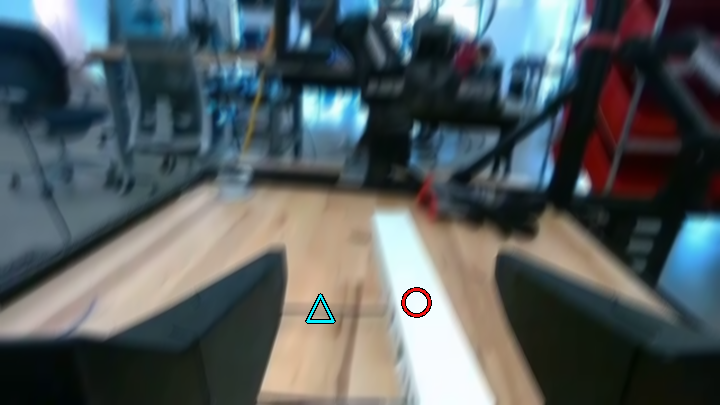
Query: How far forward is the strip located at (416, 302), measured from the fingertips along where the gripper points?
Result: ~7.0 inches
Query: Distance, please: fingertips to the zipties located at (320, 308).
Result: ~11.0 inches
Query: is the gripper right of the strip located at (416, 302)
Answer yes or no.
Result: no
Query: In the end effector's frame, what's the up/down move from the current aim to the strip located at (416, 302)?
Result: down by 5.4 inches
